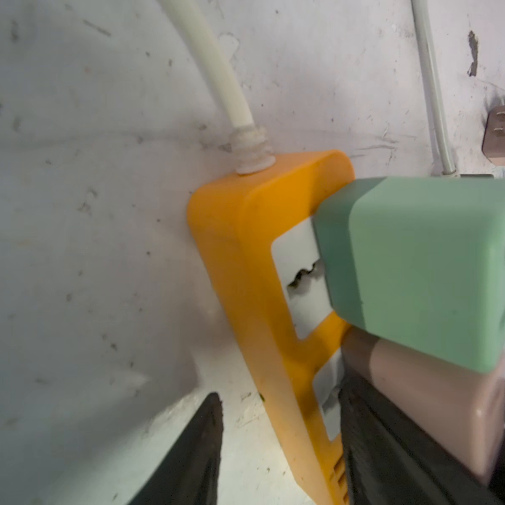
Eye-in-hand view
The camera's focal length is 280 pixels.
- left/right + up/down from the gripper axis to the green USB charger plug at pixel (423,266)
(in inches) Just the number. Use signs: + is right and up.
= 1.3, 2.2
- Say how the jaws should travel, in their own frame, to arrive at the orange power strip at pixel (252,262). (in inches) Just the number. Use signs: + is right and up and forward.
= -0.3, 2.0, 0.2
- What's the depth of the green USB charger plug at pixel (423,266) in this frame? (in inches) Just the number.
= 2.6
